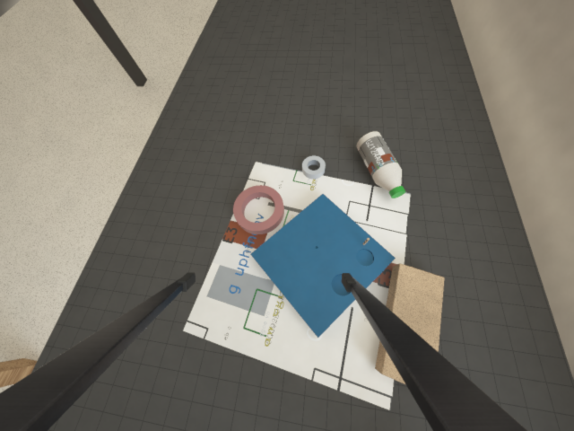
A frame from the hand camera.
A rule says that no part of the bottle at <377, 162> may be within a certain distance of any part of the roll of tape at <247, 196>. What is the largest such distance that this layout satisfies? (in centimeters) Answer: 21.3 centimeters
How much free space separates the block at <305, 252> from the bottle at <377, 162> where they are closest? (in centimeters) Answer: 9.9 centimeters
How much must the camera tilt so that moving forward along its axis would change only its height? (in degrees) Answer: 24°
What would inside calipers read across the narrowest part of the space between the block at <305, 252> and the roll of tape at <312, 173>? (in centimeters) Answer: 5.6 centimeters
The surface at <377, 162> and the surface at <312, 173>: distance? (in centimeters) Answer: 14.5 centimeters
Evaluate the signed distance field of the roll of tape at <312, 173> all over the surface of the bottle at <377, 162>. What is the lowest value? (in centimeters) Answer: 8.9 centimeters
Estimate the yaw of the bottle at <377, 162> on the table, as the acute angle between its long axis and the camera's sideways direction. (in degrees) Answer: 75°
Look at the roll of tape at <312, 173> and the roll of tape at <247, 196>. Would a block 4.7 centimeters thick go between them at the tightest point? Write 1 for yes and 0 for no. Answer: 1
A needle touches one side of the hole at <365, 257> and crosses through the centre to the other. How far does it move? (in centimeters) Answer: 3.4 centimeters
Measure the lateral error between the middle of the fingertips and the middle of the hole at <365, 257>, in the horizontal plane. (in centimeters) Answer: 16.4 centimeters
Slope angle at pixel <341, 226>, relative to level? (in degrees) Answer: 0°
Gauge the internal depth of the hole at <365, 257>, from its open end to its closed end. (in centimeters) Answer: 0.5 centimeters
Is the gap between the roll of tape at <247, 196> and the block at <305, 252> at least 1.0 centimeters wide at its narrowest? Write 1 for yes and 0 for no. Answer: 1
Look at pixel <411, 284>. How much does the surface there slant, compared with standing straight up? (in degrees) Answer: 90°
